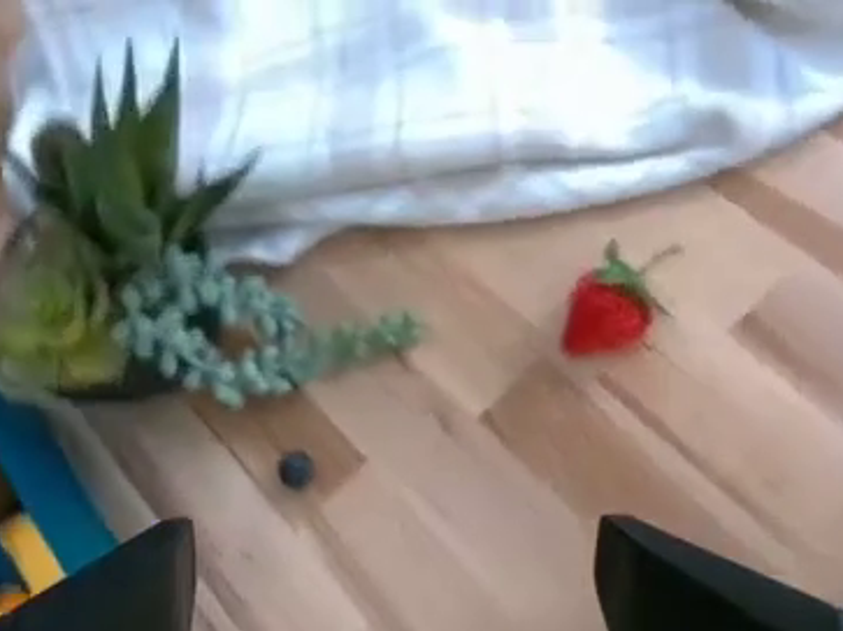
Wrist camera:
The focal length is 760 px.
1. Is the tool tip left of the red toy strawberry?
Yes.
2. Could you estimate how far the dark textured berry seen at 296,467 is from the fingertips of the gripper?
About 21.1 centimetres.
3. What's the depth to the red toy strawberry?
About 28.2 centimetres.
